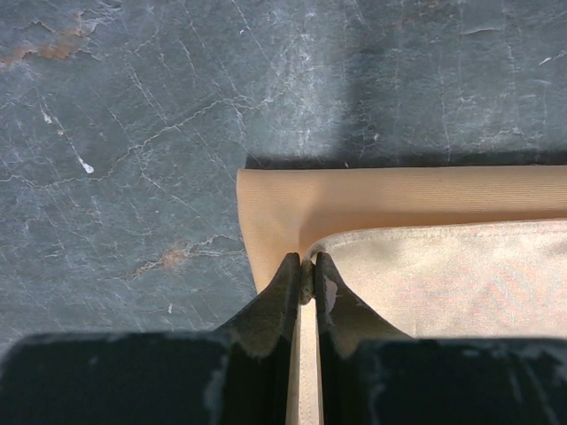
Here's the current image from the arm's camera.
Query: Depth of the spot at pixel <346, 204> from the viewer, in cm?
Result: 14.8 cm
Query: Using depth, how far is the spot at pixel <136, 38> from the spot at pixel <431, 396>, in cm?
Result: 15.1 cm
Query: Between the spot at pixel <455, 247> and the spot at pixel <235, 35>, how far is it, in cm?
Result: 11.6 cm
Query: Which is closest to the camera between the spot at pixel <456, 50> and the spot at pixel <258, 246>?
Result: The spot at pixel <456, 50>
